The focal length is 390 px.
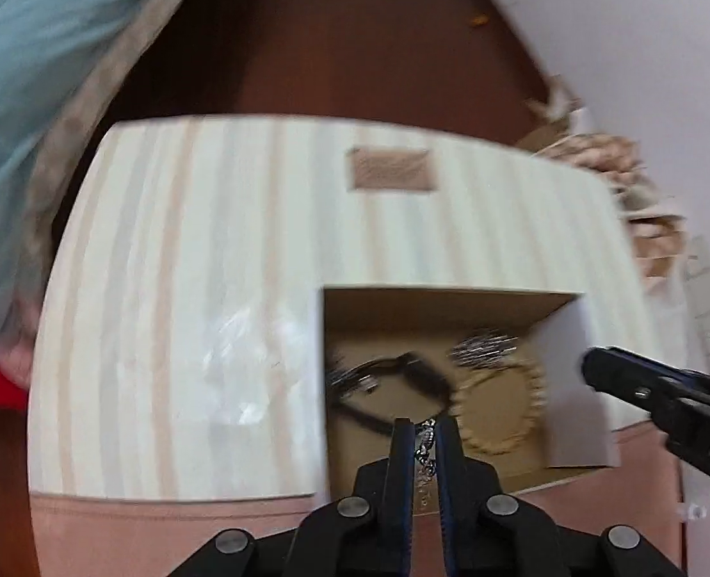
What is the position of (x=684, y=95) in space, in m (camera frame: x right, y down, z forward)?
(0.727, -0.485, 0.591)

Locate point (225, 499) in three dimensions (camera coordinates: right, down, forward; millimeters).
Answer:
(-88, 130, 216)

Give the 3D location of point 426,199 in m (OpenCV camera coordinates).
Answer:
(0.059, -0.077, 0.330)

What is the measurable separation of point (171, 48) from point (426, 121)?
0.89m

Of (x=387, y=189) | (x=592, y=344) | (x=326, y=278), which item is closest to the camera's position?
(x=592, y=344)

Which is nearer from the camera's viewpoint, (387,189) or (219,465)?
(219,465)

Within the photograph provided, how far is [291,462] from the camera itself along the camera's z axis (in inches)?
9.14

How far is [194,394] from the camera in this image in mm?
241

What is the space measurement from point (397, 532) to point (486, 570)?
19 mm

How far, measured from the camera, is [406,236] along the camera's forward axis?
31.1 centimetres

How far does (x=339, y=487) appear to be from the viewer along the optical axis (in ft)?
0.74

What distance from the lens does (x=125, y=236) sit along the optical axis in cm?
27.8

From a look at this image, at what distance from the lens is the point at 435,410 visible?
10.06 inches

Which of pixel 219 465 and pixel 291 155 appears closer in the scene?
pixel 219 465

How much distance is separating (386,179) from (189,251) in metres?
0.17

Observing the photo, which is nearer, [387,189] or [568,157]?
[387,189]

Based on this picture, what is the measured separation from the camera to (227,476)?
0.729ft

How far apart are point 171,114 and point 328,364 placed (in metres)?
0.98

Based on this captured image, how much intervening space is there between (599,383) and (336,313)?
0.503 ft

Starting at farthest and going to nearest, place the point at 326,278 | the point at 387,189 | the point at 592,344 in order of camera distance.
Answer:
1. the point at 387,189
2. the point at 326,278
3. the point at 592,344

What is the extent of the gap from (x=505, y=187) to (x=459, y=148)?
0.06 meters

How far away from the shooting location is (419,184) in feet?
1.10

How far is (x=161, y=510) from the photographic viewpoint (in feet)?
0.67
